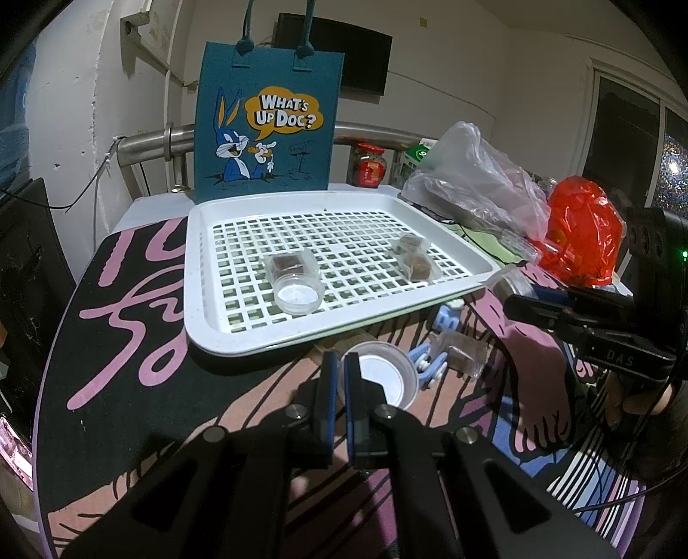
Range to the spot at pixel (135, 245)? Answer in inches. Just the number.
11
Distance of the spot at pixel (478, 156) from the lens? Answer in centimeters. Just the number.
40
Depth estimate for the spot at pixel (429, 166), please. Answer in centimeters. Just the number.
52
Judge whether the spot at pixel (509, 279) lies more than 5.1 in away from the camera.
yes
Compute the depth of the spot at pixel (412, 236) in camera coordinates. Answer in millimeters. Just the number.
304
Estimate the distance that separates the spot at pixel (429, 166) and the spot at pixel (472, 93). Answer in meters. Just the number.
2.27
